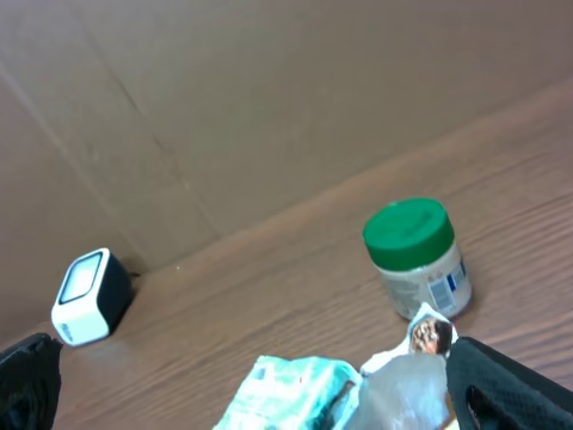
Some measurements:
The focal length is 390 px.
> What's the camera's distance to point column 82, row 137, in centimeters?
57.9 centimeters
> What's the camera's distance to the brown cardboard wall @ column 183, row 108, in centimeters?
56.7 centimeters
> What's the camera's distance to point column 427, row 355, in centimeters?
24.8 centimeters
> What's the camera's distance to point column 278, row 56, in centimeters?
54.4 centimeters
